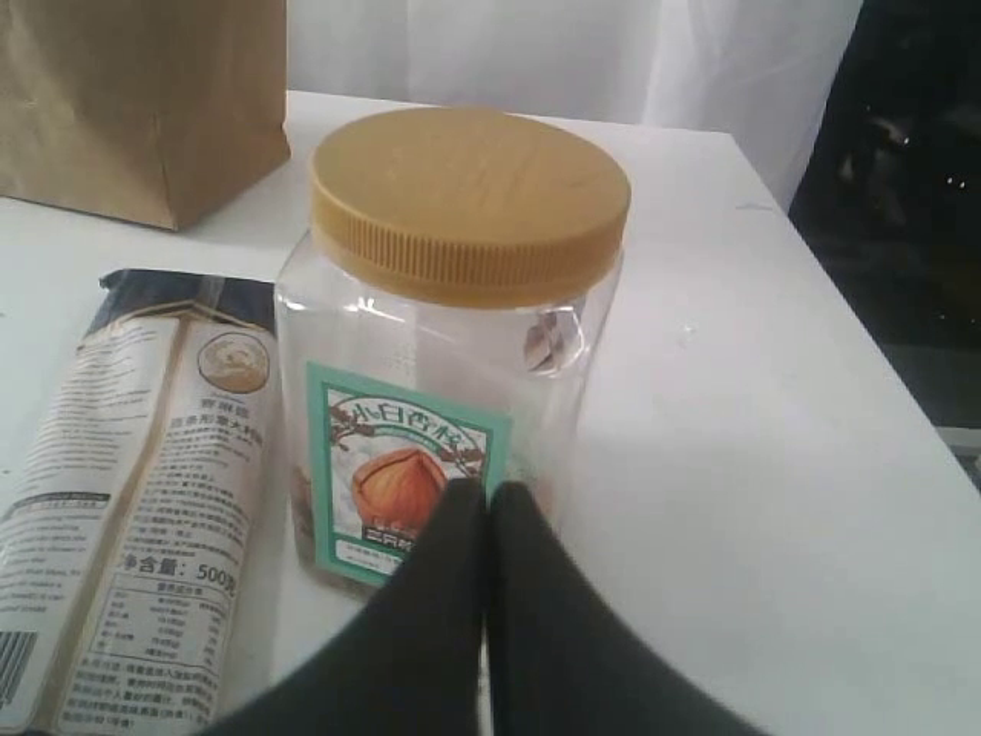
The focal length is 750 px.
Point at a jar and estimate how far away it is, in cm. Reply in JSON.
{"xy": [462, 307], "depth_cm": 18.1}
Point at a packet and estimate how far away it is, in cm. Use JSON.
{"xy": [155, 477], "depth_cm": 27.9}
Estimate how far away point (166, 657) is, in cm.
22.8
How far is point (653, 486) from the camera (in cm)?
34.4
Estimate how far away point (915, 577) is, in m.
0.316
